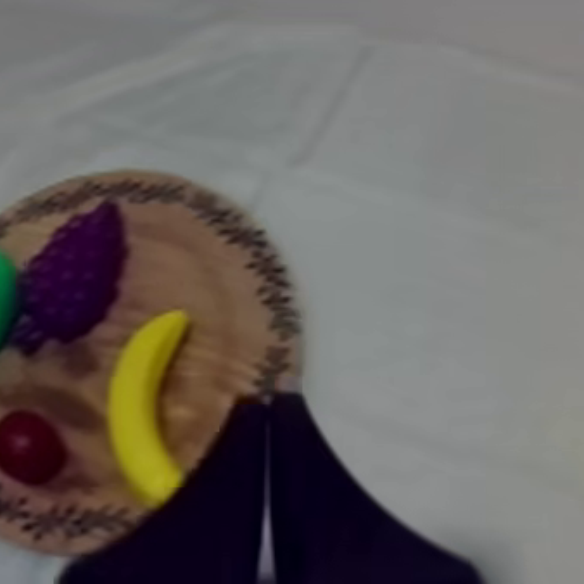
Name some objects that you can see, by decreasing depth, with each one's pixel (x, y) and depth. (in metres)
- purple toy grapes: [69, 285]; 0.450 m
- yellow toy banana: [137, 443]; 0.393 m

